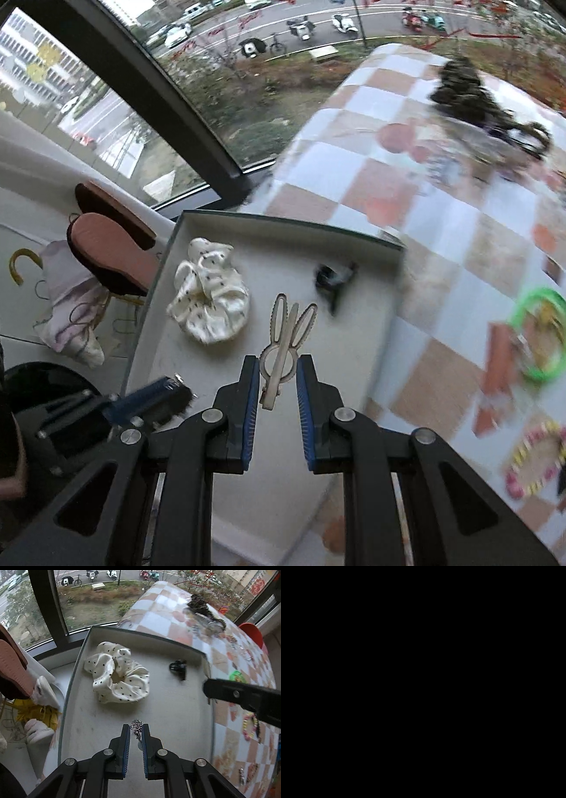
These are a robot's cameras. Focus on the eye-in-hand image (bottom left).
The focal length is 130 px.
Where along the depth axis is the spot at (100,770), counting from the camera? Answer in mm. A rough figure will do. Leave out the unit. -> 57
Estimate, in the real 3D scene, the distance from the dotted white scrunchie at (116,676) to the spot at (100,770). Answer in mm. A rough figure will do. Leave out the unit. -> 126
Is it the dotted white scrunchie at (116,676) or the silver charm at (137,729) that's closer to the camera? -> silver charm
Depth ordering question: the grey tray at (175,723) in front of the spot at (44,631) relative to the camera? -> yes
